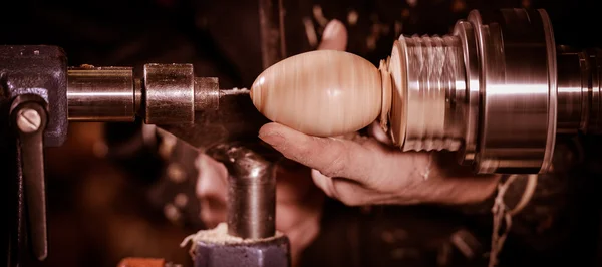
<question>I'd like the distance from the camera to the black lever.</question>
<answer>52.3 centimeters.</answer>
<question>Which of point (387, 152) and the turned wooden workpiece is the camera farther from?</question>
<answer>Point (387, 152).</answer>
<question>Would you say point (354, 71) sits under 30 centimeters away from the camera? Return a boolean.</question>
<answer>False</answer>
<question>Give the depth of point (420, 116) relative to the camera.</question>
<answer>56.2 centimeters.</answer>
<question>camera to point (257, 204) distance pls</question>
<answer>61.6 centimeters.</answer>
<question>Please estimate how far the black lever seen at (32, 165) lies from the turned wooden workpiece seen at (324, 92).</question>
<answer>18.7 centimeters.</answer>
